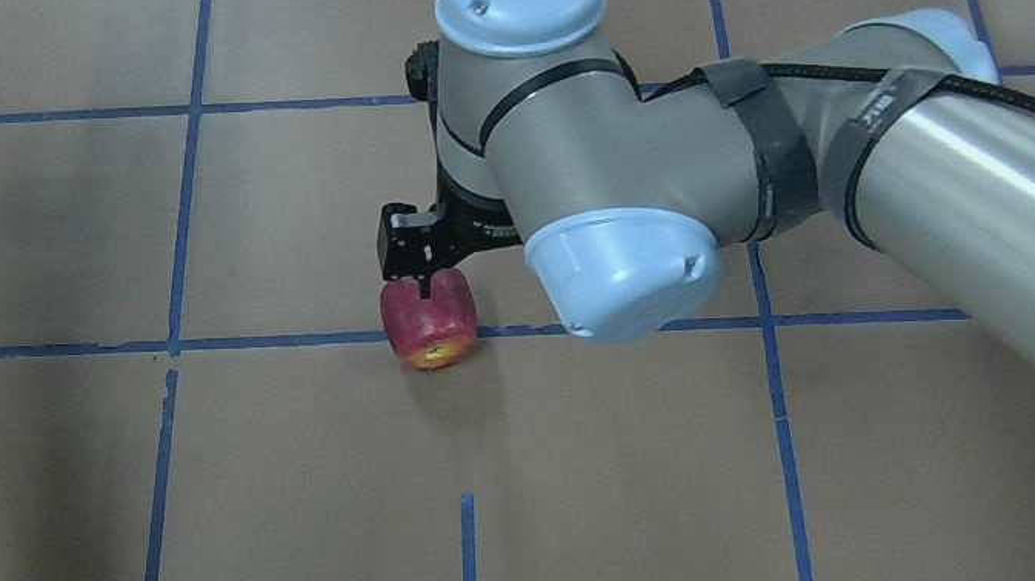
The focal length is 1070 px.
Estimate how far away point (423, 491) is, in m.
0.83
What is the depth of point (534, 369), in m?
0.86
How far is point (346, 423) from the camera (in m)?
0.86
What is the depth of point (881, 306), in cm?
87.2
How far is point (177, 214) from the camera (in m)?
0.94
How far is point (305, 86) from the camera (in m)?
0.99
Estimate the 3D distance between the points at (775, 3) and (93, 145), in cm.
65.2
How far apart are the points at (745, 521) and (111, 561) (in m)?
0.49
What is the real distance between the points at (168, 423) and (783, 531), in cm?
48.9
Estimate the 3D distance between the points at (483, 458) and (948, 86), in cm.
48.1
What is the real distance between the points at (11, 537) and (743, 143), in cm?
64.2
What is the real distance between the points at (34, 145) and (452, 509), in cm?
52.2
